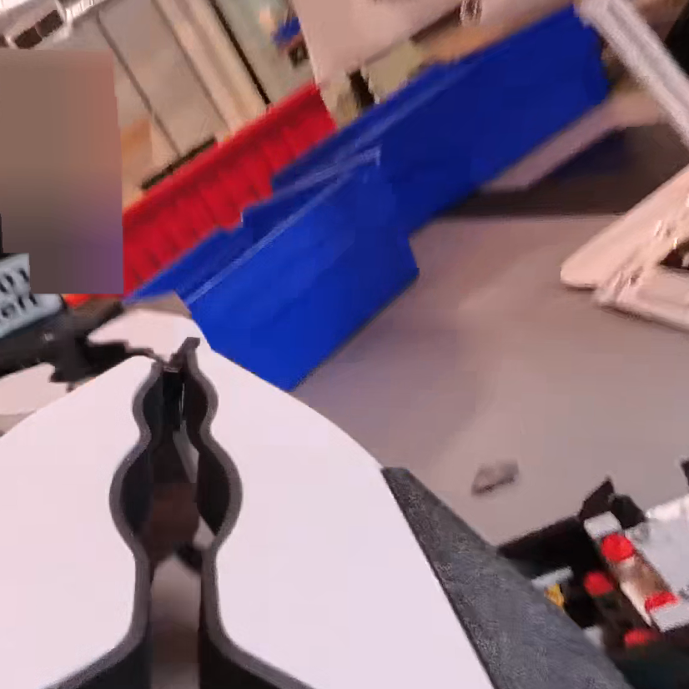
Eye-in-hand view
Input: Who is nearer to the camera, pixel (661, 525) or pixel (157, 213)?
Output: Pixel (661, 525).
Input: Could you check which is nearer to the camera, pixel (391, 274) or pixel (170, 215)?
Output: Pixel (391, 274).
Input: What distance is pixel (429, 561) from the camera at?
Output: 0.084 metres.
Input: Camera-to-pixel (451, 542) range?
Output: 0.088 metres.
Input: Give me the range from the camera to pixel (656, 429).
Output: 0.292 metres.
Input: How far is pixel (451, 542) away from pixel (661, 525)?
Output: 0.148 metres.
